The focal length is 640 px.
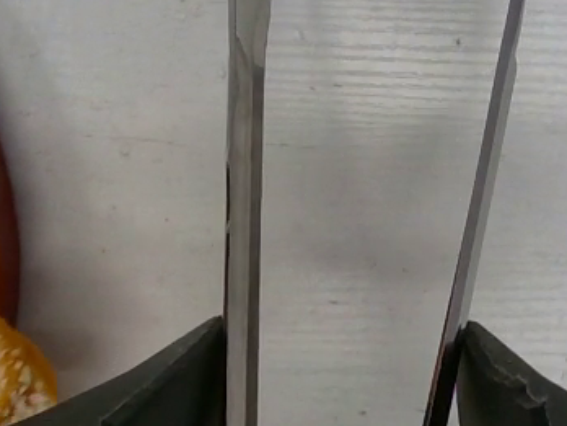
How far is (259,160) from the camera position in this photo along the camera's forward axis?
0.24 m

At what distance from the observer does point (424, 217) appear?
0.740 ft

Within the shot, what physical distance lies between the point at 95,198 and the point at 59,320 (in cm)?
5.2

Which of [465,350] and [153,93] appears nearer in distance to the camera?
[465,350]

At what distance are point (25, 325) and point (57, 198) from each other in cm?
5.4

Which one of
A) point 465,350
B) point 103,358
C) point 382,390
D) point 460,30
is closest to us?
point 465,350

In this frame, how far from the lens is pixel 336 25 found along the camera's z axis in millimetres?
224

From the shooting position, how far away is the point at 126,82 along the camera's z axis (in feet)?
0.80

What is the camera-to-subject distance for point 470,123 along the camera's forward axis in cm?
21.8

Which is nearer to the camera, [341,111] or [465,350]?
[465,350]

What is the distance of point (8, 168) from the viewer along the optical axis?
0.26 meters

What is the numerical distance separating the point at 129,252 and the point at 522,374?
0.18 m

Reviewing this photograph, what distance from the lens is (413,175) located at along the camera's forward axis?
8.84 inches

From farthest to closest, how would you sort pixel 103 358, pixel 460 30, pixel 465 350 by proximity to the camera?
1. pixel 103 358
2. pixel 460 30
3. pixel 465 350

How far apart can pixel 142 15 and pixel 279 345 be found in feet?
0.42

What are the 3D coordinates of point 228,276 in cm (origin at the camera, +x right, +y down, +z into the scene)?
(-2.0, 2.4, 24.5)

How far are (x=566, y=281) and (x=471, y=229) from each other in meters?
0.04

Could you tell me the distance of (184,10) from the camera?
235mm

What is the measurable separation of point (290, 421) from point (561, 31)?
0.569ft

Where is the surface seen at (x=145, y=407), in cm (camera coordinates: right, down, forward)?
(-2.0, 2.8, 9.4)

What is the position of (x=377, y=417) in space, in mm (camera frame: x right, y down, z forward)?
(36, 79, 240)

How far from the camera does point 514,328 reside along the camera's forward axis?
224 mm

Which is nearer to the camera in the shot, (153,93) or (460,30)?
(460,30)
